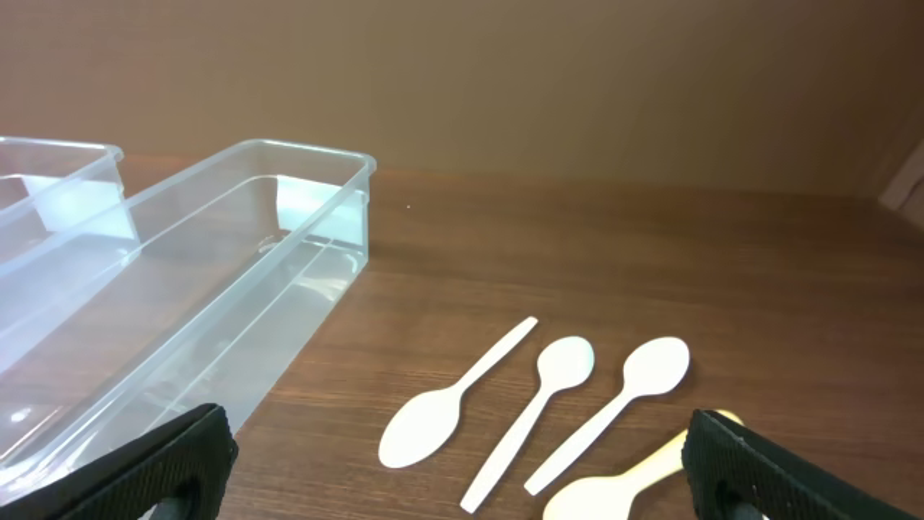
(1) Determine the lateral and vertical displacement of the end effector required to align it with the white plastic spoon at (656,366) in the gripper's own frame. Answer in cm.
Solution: Right 14.2 centimetres, down 14.0 centimetres
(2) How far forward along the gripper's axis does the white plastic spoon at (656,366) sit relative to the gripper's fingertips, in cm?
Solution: 20.4 centimetres
